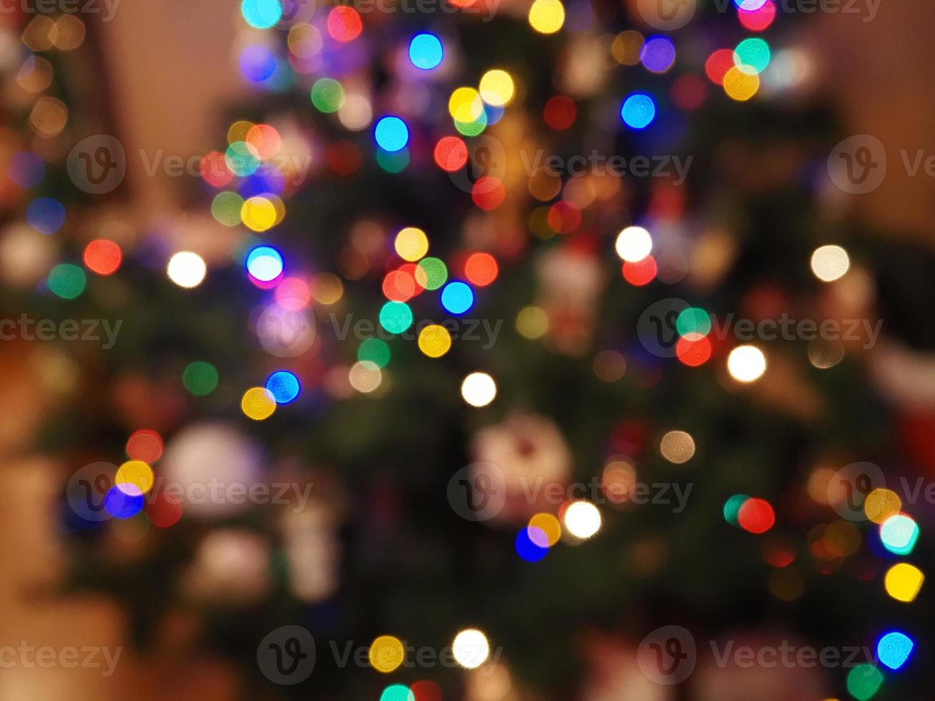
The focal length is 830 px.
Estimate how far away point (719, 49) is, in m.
0.721
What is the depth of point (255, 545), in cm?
74.8
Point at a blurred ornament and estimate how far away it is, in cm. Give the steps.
Location: (569, 296)
Edges: (566, 246), (573, 354)
Apparent size = sqrt((573 - 566)^2 + (354 - 246)^2) = 108 px
Actual size: about 9.5 cm
Depth = focal length * actual size / apparent size = 830 * 9.5 / 108 = 73.0 cm
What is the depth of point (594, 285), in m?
0.723
